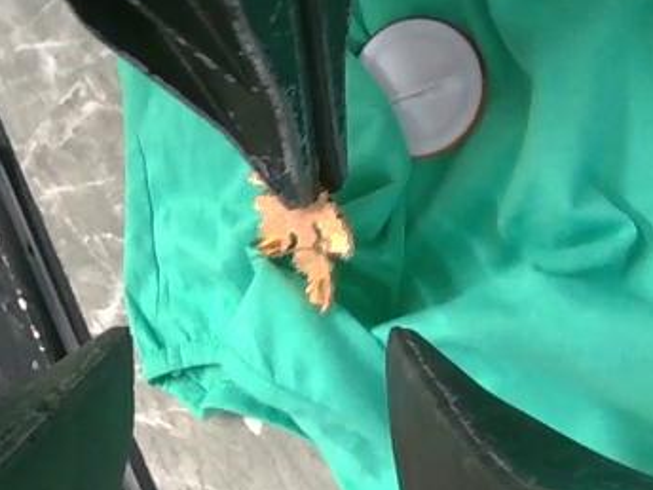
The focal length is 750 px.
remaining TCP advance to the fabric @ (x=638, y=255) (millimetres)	47
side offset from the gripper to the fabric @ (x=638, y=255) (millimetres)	right 100
